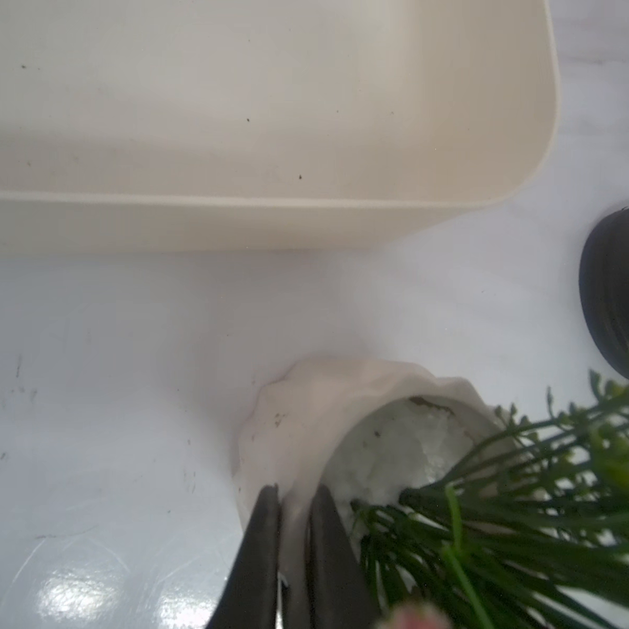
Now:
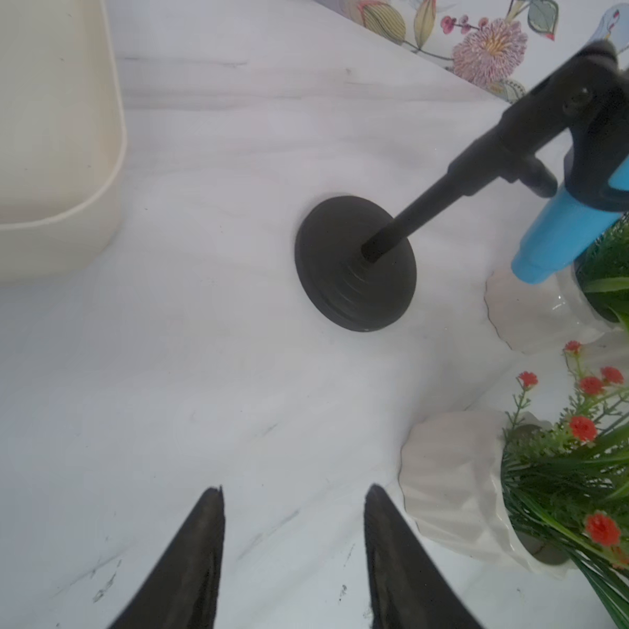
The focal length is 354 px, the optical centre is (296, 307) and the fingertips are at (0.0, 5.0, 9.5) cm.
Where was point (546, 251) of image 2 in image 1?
out of view
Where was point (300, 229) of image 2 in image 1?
[592, 237]
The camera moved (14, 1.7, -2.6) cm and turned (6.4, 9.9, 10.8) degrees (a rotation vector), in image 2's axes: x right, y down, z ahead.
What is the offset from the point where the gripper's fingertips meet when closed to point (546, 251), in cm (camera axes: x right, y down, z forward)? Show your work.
Match in image 1: out of view, so can't triangulate
Estimated depth ≈ 20.6 cm
Right of the camera ≈ 14.6 cm
Down from the camera ≈ -3.1 cm
From the fingertips = (right, down, depth) - fingertips = (14.6, -3.1, 20.6) - (0.0, 5.0, 9.5) = (14.6, -8.1, 11.1) cm
Between the fingers? no
